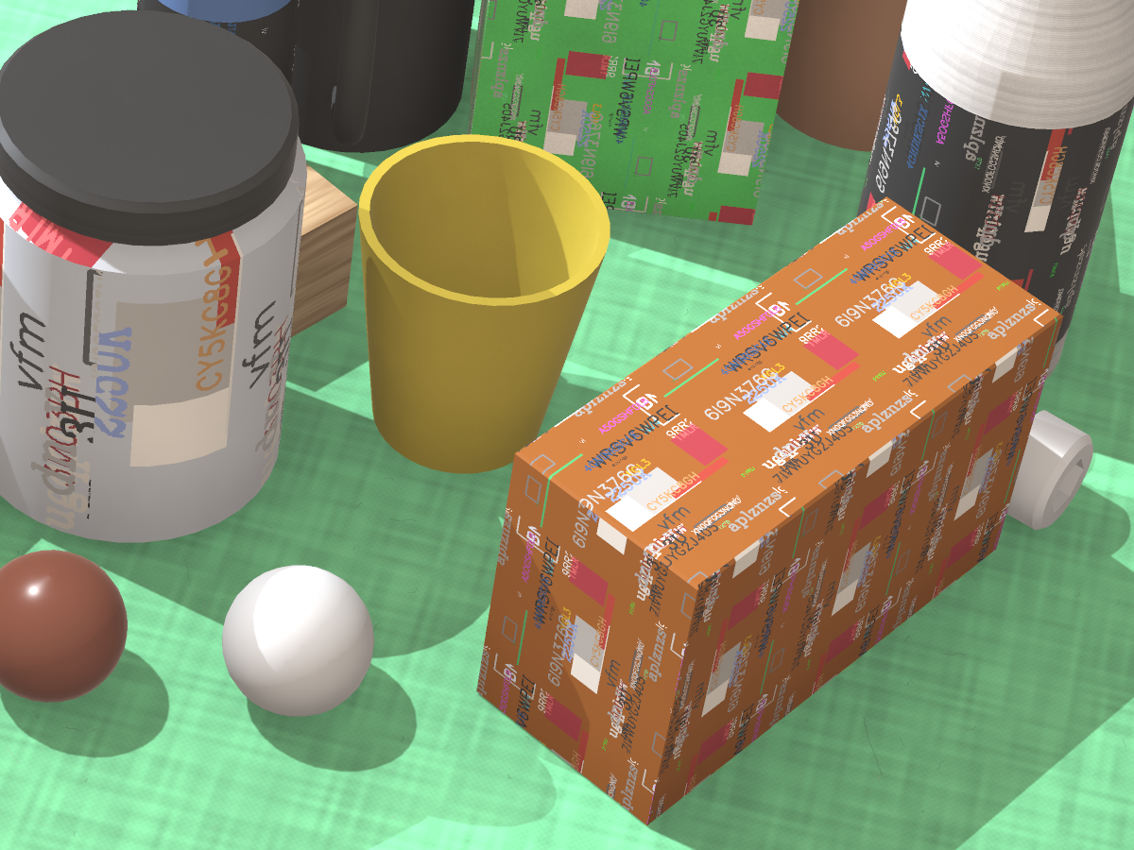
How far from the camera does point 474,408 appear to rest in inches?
43.58

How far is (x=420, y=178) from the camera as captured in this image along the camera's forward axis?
1118 millimetres

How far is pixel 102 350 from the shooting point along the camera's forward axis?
1.038 m

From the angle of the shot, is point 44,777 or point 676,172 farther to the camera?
point 676,172

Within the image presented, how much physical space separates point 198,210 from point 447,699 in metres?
0.153

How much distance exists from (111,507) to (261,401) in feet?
0.161

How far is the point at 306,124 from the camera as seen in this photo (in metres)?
1.216

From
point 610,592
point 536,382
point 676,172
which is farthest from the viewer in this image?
point 676,172

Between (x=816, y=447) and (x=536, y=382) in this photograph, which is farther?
(x=536, y=382)

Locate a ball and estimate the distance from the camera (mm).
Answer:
(58,626), 1026 mm

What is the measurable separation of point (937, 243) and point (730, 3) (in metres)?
0.117

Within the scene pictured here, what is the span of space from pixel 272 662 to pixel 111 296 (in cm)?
10.3

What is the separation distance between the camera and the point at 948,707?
1091 millimetres

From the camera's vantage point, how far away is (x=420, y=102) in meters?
1.217

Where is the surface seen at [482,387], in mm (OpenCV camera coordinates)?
(-23, -10, 1100)

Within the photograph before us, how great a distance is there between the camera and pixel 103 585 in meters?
1.038

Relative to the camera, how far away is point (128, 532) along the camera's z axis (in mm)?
1086

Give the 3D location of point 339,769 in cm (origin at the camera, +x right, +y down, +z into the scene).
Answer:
(-5.9, 9.0, 105.0)
